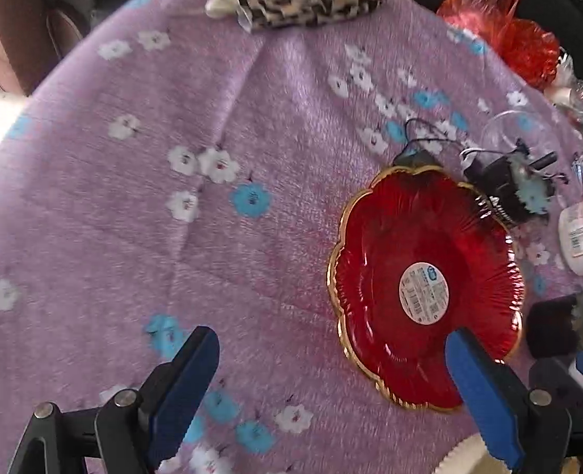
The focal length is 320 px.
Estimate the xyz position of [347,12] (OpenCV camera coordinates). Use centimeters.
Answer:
(4.7, -22.3, 26.0)

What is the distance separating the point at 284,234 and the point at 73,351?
0.14m

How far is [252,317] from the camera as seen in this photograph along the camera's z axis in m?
0.17

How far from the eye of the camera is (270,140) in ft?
0.68

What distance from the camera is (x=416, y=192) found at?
0.21m

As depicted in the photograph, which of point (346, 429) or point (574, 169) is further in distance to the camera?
point (574, 169)

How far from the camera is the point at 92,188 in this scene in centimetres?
16.4

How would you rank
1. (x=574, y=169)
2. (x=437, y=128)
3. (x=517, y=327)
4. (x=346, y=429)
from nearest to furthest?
1. (x=346, y=429)
2. (x=517, y=327)
3. (x=437, y=128)
4. (x=574, y=169)

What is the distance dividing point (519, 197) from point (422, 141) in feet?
0.31

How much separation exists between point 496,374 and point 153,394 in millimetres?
98

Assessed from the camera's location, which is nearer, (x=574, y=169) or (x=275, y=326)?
(x=275, y=326)

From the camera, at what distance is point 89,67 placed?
180 mm

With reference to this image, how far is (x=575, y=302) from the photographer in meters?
0.18

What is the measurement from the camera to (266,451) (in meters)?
0.15

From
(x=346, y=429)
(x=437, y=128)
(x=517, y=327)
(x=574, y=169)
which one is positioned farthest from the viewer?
(x=574, y=169)

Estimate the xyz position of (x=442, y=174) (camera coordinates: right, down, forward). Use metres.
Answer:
(0.109, -0.046, 0.212)

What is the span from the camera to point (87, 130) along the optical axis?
0.559 ft

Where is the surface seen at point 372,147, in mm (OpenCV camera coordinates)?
(59, -67, 228)

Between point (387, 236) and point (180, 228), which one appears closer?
point (180, 228)

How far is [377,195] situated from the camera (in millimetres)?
191

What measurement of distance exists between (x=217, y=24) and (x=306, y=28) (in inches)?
3.18

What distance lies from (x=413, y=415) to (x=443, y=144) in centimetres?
21.9

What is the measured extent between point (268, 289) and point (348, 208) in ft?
0.21
